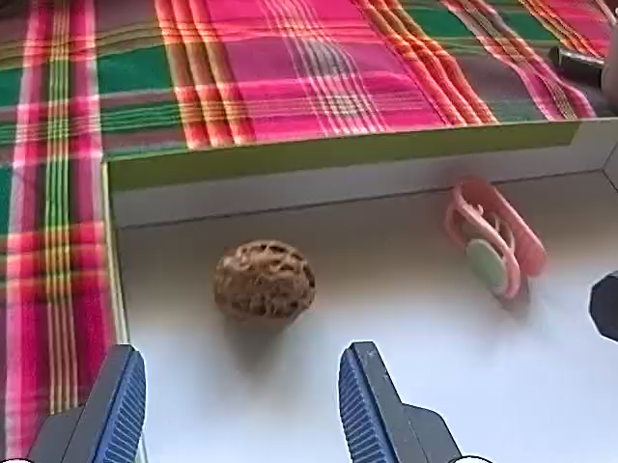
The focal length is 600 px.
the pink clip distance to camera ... 21.1 centimetres.
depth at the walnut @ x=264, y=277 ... 17.6 centimetres.
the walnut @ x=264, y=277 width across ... 3.1 centimetres.
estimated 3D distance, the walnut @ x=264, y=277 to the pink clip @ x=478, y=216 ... 9.2 centimetres.
